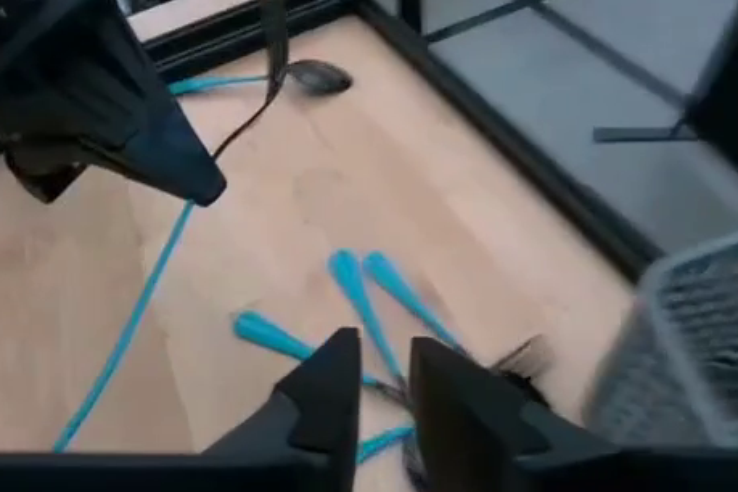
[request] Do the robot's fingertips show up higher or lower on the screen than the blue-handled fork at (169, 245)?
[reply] lower
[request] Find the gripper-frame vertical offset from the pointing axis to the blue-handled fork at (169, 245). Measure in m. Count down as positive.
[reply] 0.083
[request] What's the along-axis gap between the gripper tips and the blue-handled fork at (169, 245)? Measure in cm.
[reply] 30.2
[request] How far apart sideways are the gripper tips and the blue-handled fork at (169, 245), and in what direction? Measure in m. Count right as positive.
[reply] -0.151
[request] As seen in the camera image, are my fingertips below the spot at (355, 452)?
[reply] no
